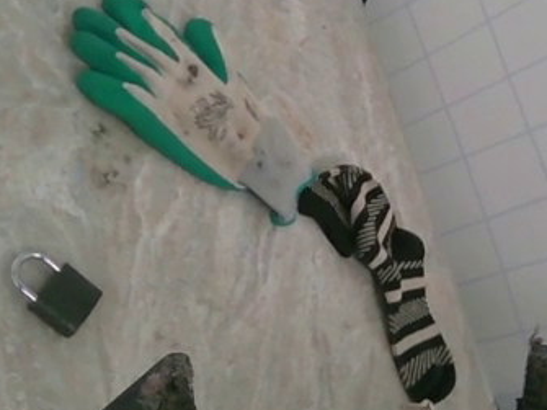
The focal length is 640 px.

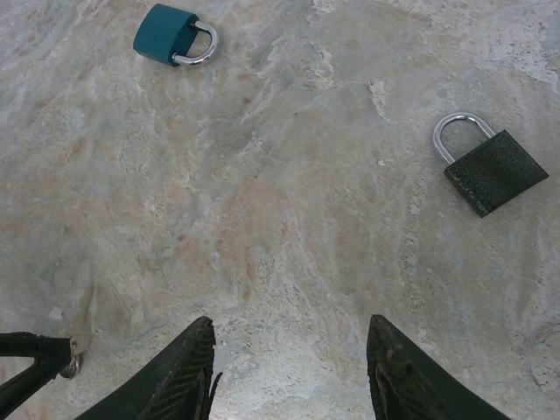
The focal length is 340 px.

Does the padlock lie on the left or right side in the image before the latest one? left
